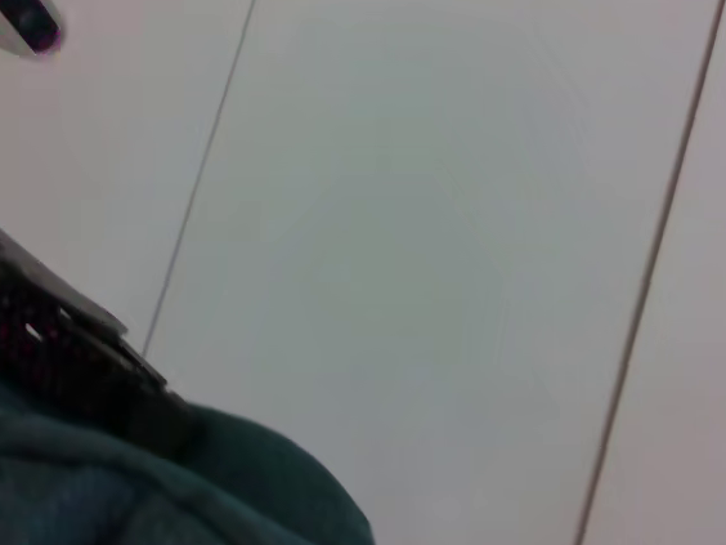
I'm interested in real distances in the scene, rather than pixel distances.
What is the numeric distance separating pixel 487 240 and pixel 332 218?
10.5cm

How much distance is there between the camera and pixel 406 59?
467 millimetres

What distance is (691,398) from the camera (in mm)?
350

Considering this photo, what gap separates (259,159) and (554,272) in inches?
8.67

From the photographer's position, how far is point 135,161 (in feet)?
1.911

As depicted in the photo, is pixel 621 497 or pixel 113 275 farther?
pixel 113 275

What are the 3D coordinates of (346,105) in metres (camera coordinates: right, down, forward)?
(-0.010, -0.105, 0.486)

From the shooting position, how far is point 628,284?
0.375 m

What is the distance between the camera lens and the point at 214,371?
50.9 cm

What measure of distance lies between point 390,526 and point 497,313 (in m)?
0.127

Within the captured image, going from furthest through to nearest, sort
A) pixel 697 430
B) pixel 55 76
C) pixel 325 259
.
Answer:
pixel 55 76
pixel 325 259
pixel 697 430

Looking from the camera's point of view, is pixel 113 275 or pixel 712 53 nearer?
pixel 712 53

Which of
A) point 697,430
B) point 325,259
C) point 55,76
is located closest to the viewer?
point 697,430

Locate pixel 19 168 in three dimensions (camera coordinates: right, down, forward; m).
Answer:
(-0.288, -0.088, 0.657)

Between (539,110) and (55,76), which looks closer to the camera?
(539,110)

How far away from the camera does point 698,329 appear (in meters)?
0.355

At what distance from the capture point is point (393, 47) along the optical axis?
1.553ft

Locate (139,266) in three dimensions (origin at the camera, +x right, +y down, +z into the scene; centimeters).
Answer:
(-16.1, -0.5, 56.3)

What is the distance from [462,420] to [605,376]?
0.255ft

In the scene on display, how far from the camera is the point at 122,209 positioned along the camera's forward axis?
0.582 metres

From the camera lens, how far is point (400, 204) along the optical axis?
0.453m

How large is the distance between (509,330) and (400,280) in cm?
7.2

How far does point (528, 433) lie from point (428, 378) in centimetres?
6.3
